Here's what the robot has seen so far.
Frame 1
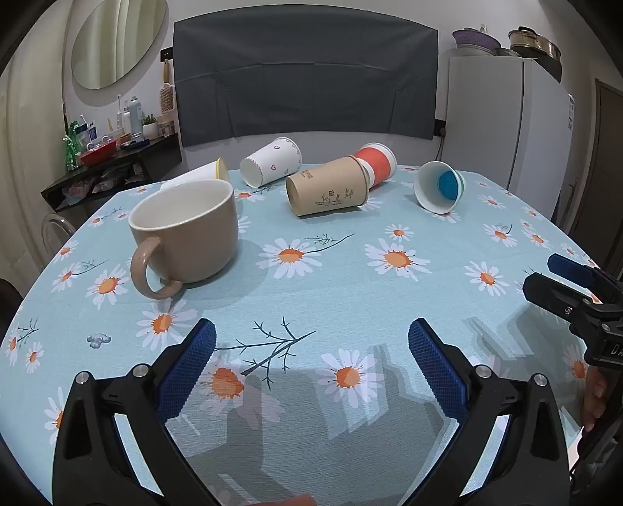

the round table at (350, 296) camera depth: 0.188m
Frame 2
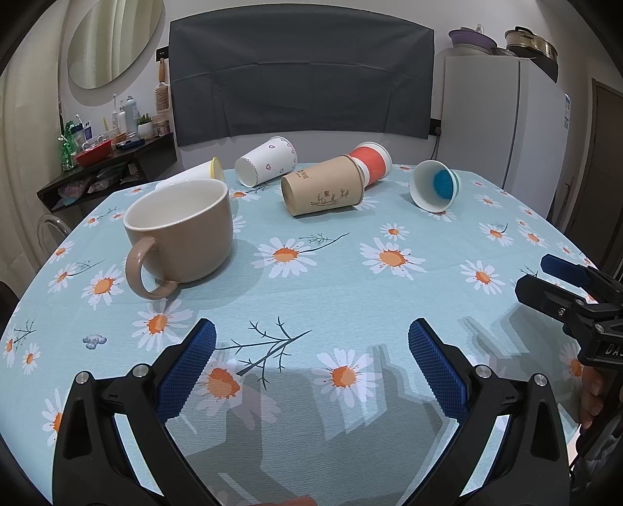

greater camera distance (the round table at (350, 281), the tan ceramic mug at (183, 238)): the round table
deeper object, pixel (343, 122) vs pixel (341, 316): pixel (343, 122)
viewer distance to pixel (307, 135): 0.923m
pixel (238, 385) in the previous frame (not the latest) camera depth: 0.125m
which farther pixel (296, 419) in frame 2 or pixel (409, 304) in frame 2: pixel (409, 304) in frame 2
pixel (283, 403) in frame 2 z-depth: 0.117m
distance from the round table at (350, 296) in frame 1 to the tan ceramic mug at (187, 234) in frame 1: 0.133m
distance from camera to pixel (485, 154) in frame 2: 0.729m
